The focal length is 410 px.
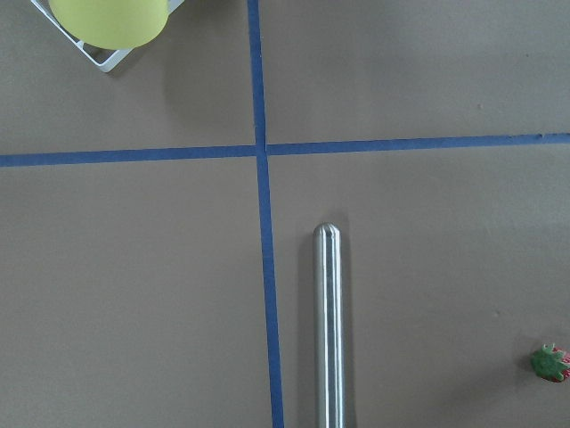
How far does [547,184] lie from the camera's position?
387mm

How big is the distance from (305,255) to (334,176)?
0.245 ft

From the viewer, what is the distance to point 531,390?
0.376 metres

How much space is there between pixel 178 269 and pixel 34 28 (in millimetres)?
235

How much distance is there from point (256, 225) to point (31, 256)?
0.608ft

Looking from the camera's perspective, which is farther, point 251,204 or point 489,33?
point 489,33

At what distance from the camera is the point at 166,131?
1.158 feet

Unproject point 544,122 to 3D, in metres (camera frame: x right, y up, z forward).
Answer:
(0.244, 0.089, 0.389)

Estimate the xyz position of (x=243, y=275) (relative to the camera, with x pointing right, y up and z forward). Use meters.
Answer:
(-0.036, -0.051, 0.354)

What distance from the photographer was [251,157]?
359 millimetres

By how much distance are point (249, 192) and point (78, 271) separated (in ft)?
0.509

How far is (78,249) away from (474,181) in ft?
1.149

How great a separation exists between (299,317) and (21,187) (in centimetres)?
25.5

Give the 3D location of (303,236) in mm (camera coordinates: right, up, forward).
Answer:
(15, -18, 361)

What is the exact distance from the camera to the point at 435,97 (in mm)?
379

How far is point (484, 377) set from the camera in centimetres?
37.2

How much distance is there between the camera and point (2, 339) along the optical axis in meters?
0.332

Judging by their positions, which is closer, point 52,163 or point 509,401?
point 52,163

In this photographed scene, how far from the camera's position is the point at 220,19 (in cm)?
36.2

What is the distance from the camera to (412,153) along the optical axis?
1.230 ft

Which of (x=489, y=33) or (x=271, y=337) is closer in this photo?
(x=271, y=337)
